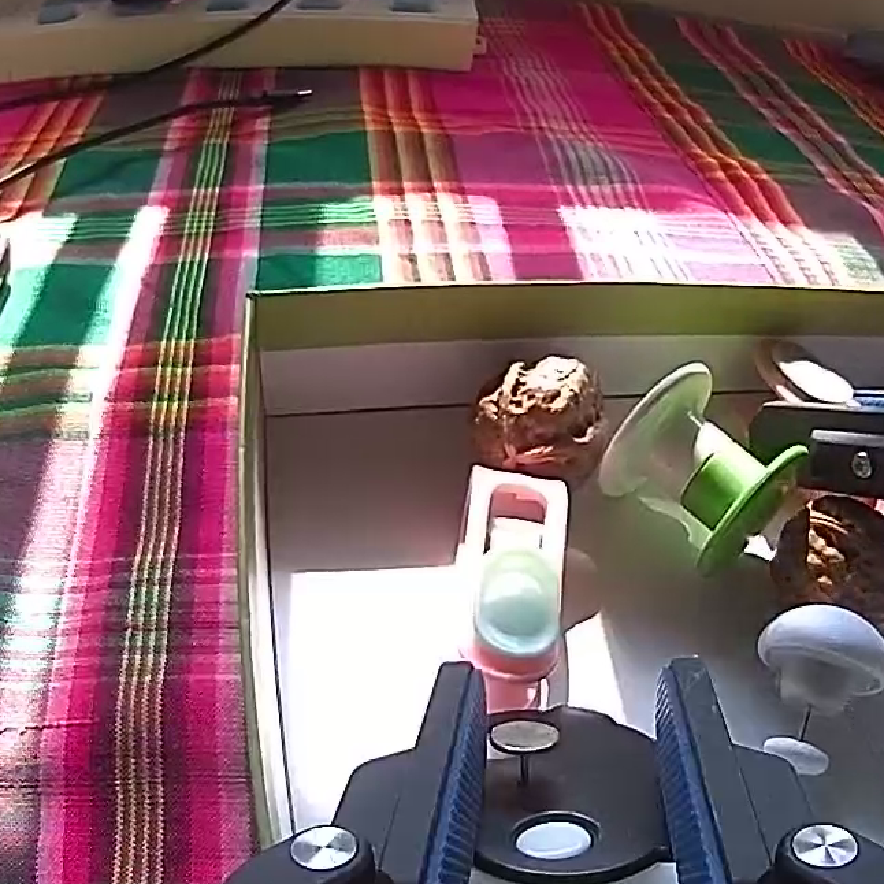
<question>How far off is the plaid cloth @ (587, 144) from the walnut @ (542, 422)?</question>
<answer>approximately 190 mm</answer>
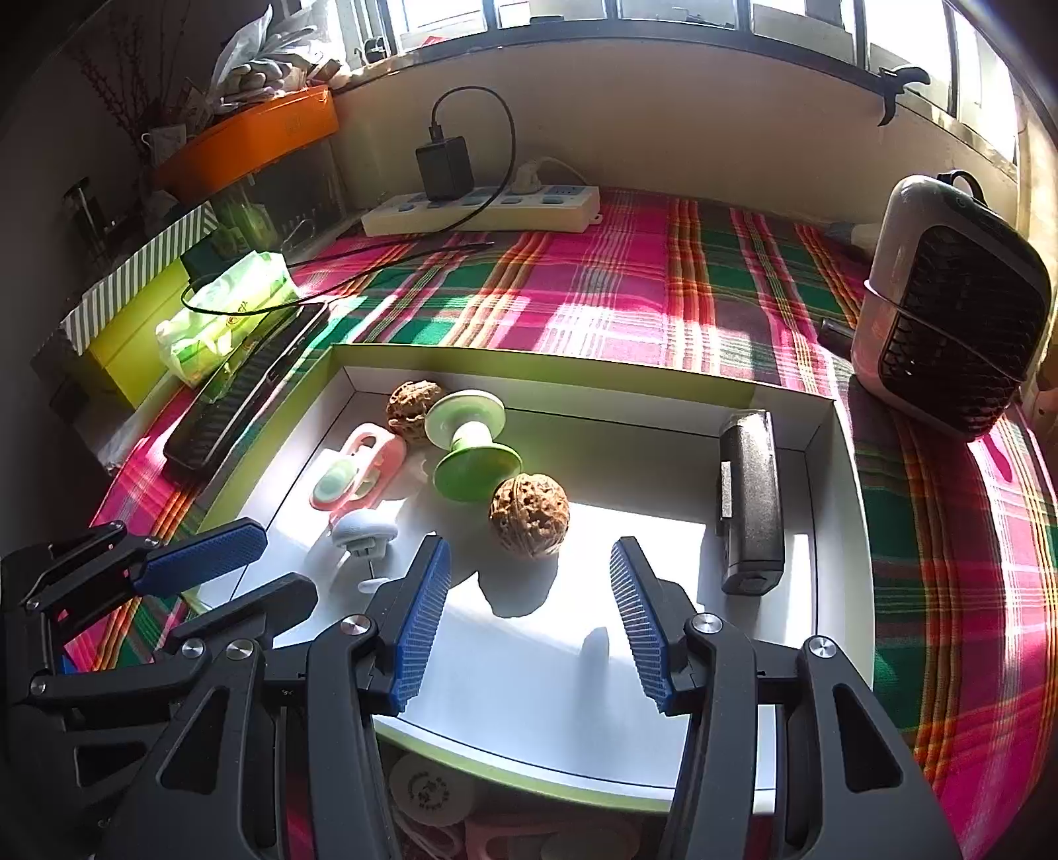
<question>How far off is the pink clip @ (380, 461) from the walnut @ (530, 506)?</question>
<answer>approximately 72 mm</answer>
